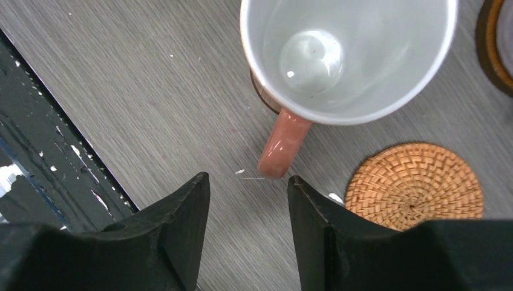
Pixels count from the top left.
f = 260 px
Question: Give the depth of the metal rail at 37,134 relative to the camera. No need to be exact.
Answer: 231 millimetres

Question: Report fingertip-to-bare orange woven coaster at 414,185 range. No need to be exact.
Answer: 143 millimetres

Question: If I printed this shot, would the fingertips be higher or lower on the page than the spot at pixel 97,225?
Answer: Higher

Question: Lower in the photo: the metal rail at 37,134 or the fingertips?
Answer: The fingertips

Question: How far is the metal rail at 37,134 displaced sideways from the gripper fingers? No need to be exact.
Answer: Left: 190 millimetres

